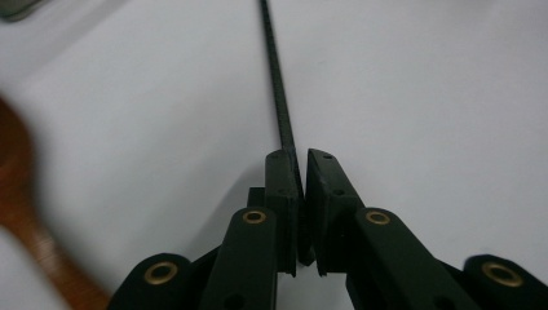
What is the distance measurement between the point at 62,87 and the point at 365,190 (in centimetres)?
14.5

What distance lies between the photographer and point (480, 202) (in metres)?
0.119

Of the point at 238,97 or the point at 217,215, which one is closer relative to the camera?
the point at 217,215

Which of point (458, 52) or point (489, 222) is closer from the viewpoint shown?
point (489, 222)

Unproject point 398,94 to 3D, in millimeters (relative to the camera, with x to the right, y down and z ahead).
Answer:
(61, -30, 137)

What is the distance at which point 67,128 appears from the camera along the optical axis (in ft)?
0.401

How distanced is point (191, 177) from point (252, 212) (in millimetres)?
55

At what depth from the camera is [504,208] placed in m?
0.118

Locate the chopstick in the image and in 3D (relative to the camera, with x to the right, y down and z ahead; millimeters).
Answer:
[278,97], at (2, -27, 133)

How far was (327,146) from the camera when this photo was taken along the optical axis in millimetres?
125

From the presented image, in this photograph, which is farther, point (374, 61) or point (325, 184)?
point (374, 61)

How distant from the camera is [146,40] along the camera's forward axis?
142 mm

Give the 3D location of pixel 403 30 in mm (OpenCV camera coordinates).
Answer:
(72, -69, 154)

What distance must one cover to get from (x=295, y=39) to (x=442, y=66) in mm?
78

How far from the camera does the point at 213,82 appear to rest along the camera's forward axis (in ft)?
0.443

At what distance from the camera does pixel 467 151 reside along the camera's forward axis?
0.127 m

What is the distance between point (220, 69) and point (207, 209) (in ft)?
0.227

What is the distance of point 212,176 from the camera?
0.117m
